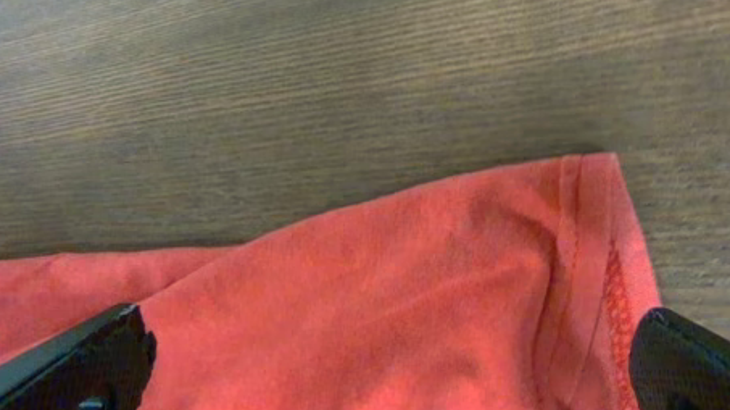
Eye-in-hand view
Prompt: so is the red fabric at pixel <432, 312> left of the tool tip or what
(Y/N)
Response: N

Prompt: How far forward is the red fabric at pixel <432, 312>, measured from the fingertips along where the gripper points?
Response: Estimated 48 millimeters.

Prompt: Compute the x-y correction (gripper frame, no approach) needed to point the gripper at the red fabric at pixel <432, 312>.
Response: Move the gripper 12 millimeters to the right and 39 millimeters down.

